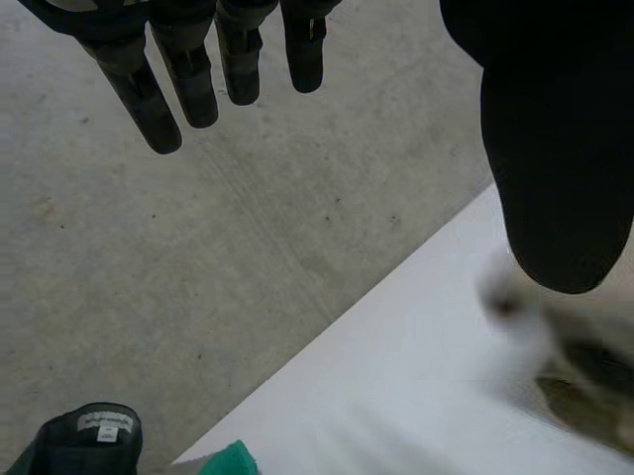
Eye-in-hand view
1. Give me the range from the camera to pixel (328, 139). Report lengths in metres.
0.709 m
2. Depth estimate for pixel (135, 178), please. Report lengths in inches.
23.3 in
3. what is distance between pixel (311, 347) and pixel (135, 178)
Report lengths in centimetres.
38.5 cm
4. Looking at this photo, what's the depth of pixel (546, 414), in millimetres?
258 mm
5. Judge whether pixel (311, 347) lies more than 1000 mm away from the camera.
no
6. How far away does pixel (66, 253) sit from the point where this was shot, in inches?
21.8 in
